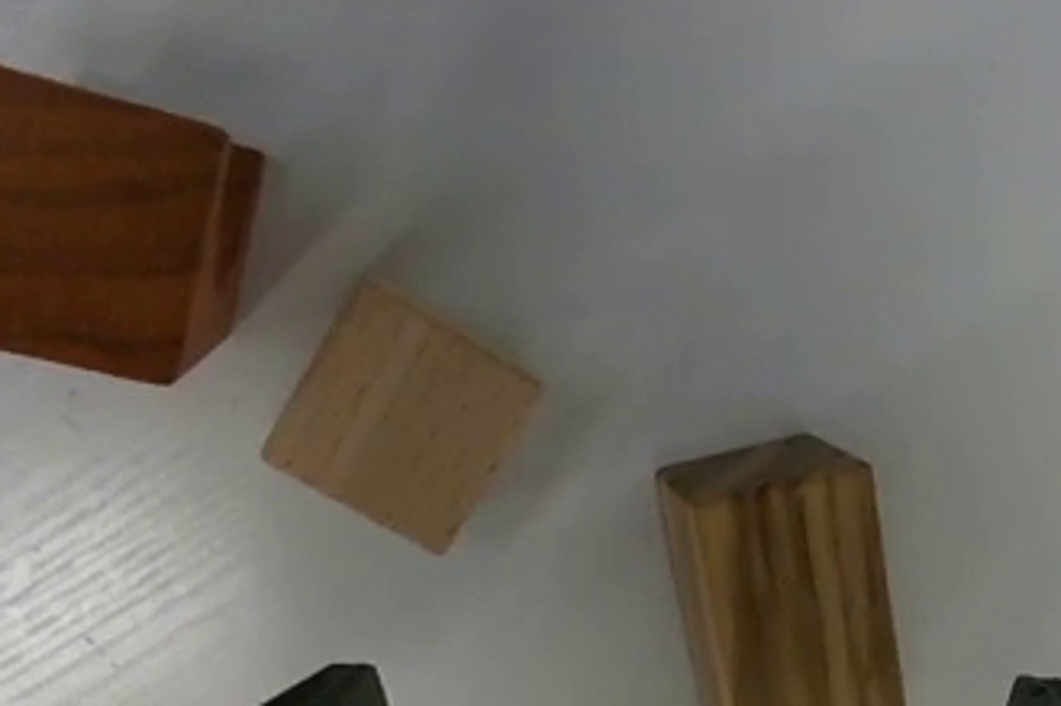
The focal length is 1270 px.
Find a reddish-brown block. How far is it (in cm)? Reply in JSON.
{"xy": [75, 217], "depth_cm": 13.6}
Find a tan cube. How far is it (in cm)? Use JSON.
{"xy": [404, 414], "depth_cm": 17.9}
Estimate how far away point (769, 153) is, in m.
0.212
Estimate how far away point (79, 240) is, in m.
0.137
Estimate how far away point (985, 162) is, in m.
0.221
